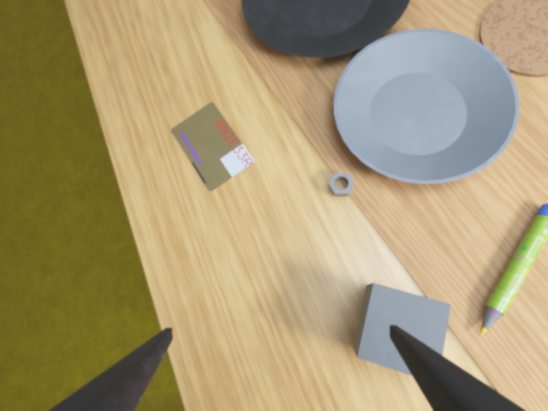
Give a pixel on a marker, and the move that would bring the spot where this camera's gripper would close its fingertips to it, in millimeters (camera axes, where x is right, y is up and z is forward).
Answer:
(516, 269), offset (180, 1, 121)

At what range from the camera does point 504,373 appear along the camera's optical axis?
245 millimetres

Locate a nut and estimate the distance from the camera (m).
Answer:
[342,177], 0.296 m

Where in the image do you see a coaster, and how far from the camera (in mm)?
(518, 35), 308 mm

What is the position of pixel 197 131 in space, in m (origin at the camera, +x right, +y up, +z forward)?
(-0.079, 0.077, 0.344)

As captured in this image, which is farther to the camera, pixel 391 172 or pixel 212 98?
pixel 212 98

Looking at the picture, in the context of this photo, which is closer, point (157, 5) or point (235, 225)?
point (235, 225)

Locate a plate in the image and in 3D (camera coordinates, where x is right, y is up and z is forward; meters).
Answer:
(426, 106), at (0.140, 0.091, 0.304)

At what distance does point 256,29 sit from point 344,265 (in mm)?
251

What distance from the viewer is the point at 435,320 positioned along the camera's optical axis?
219 mm

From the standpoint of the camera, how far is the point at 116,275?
49.01 inches

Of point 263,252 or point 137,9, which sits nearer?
point 263,252

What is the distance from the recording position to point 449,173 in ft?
0.886

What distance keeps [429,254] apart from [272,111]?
0.649ft

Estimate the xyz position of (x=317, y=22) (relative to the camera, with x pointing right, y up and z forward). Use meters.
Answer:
(0.045, 0.192, 0.348)

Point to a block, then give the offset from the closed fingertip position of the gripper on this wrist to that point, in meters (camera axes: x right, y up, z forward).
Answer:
(403, 314), offset (0.084, -0.024, 0.094)

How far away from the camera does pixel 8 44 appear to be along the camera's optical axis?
166.1cm

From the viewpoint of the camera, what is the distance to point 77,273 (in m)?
1.273

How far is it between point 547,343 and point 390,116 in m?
0.216

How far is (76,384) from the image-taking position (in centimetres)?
116.3

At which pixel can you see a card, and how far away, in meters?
(211, 146), 0.336 meters

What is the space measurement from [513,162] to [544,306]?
0.387 feet

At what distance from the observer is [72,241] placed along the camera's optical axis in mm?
1312
